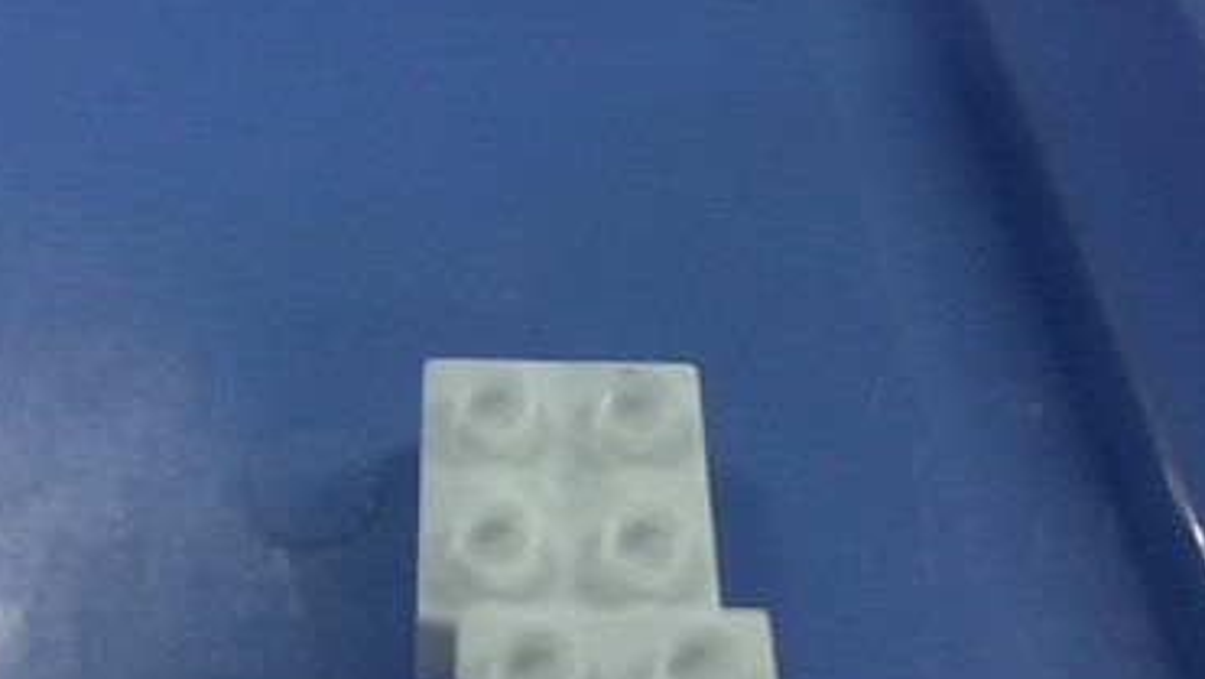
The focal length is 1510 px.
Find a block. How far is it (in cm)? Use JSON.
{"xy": [566, 498], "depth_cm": 16.4}
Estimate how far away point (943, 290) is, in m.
0.206
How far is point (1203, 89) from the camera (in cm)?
19.4
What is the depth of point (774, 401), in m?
0.195
